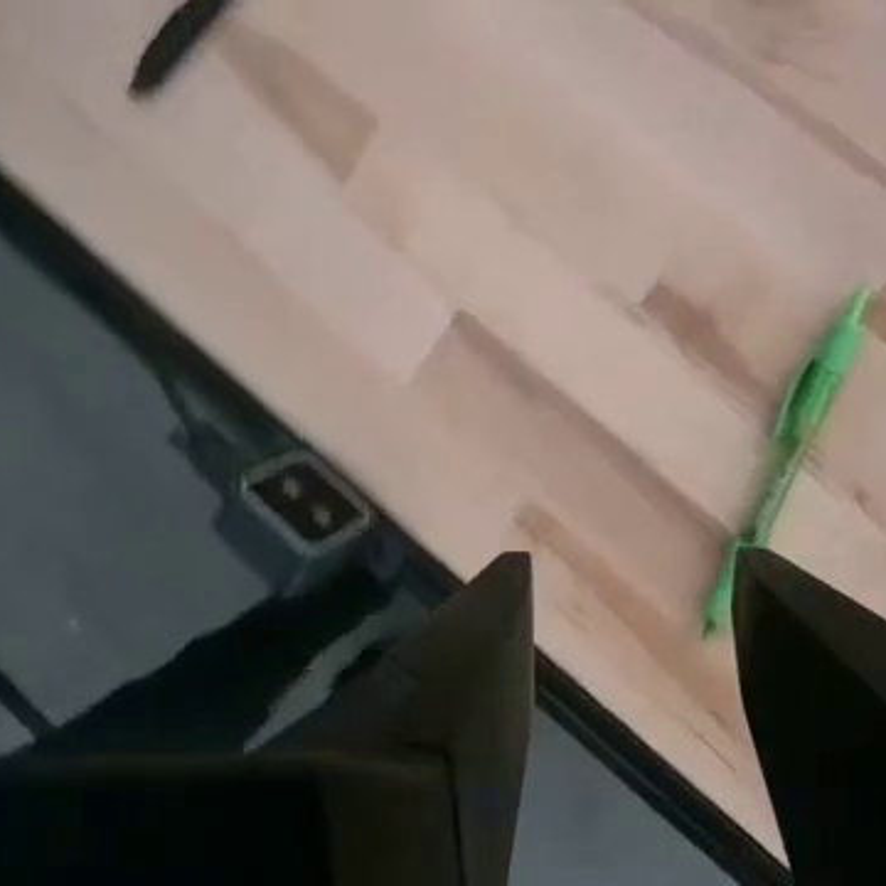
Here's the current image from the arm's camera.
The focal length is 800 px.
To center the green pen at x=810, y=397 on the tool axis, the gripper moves 3.1in to the right and 1.0in down.
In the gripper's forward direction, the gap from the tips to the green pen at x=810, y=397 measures 6.7in.
